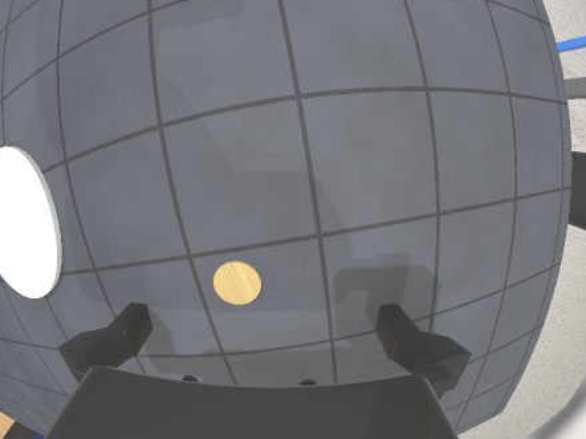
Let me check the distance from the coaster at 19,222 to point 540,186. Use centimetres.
29.5 cm
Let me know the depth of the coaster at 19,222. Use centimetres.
9.3 cm
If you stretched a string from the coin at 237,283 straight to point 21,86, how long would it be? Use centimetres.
16.1 cm
